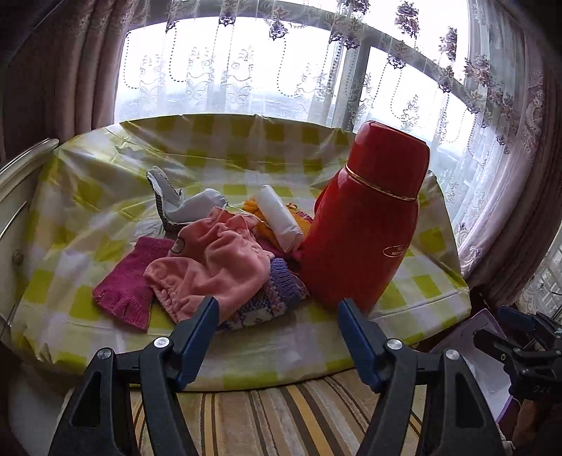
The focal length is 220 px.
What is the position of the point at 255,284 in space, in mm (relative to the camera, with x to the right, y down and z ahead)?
(-23, 45, 226)

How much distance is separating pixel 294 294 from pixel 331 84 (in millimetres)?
651

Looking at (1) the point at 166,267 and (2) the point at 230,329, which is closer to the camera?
(2) the point at 230,329

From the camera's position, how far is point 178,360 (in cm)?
6.8

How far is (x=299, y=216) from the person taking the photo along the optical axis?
1.316 feet

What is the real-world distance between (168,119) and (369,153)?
579 millimetres

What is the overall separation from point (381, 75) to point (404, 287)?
0.726 m

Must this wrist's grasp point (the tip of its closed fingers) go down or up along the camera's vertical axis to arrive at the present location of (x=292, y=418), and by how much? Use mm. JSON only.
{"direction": "down", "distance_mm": 121}

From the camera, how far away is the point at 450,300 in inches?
12.34

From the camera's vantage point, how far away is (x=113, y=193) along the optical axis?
0.353 m

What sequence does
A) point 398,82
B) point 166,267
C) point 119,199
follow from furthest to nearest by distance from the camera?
point 398,82, point 119,199, point 166,267

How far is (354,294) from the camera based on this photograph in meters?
0.252

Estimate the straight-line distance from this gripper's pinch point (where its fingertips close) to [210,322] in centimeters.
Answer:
4.5

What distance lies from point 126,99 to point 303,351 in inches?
30.96

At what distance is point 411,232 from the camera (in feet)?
0.702

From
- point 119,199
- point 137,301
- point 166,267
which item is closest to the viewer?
point 137,301

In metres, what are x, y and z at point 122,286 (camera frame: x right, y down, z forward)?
(-0.209, 0.059, 0.235)

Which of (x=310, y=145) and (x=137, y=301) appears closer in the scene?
(x=137, y=301)

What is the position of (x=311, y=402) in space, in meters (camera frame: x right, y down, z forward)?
(0.032, 0.153, 0.164)

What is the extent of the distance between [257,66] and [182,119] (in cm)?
28.6

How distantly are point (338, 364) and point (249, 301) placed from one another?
128mm

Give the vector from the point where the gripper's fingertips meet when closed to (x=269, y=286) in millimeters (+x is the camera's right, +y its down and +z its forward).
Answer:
(-9, 16, 116)

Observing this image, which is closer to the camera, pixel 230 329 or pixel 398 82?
pixel 230 329

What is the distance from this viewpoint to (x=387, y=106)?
612 mm

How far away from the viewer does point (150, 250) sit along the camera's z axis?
0.954 feet

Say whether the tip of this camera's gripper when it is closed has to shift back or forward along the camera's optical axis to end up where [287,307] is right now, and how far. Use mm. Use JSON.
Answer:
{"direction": "forward", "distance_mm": 117}

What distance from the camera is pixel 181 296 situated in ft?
0.719
